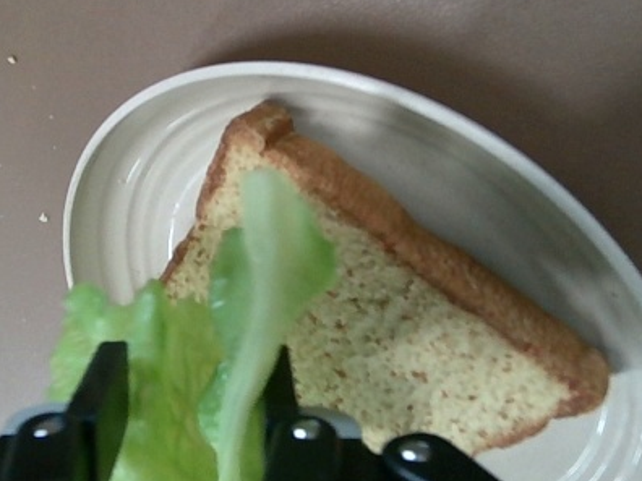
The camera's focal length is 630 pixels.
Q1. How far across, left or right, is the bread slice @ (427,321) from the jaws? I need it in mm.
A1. Estimate: 61 mm to the right.

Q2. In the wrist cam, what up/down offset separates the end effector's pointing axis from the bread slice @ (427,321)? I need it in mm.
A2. Just 15 mm up.

